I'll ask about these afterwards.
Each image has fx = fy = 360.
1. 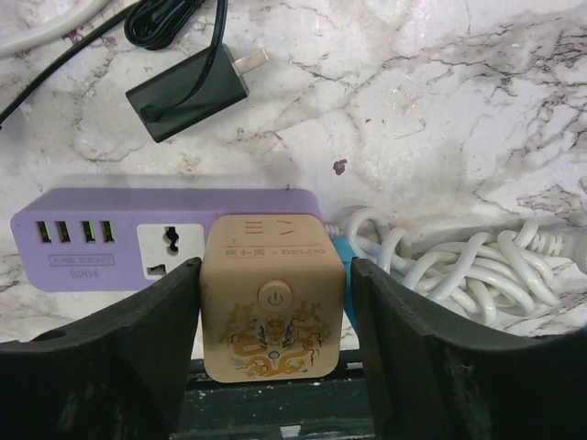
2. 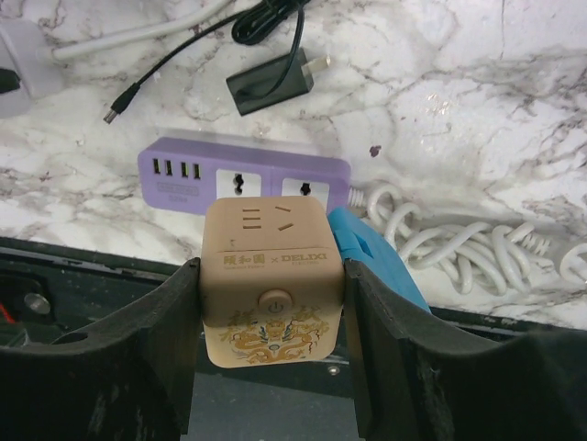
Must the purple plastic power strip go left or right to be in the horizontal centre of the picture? Right
